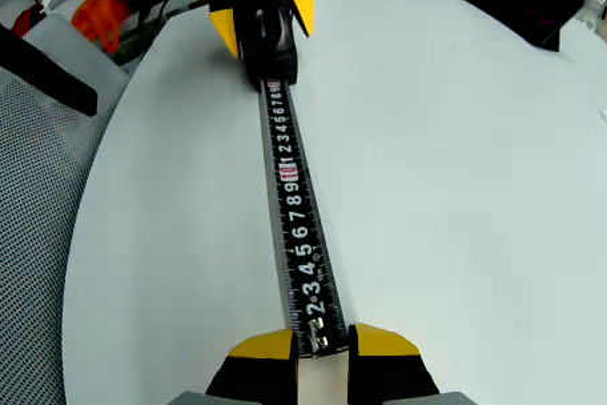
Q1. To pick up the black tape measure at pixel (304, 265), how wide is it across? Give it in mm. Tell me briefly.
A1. roughly 25 mm

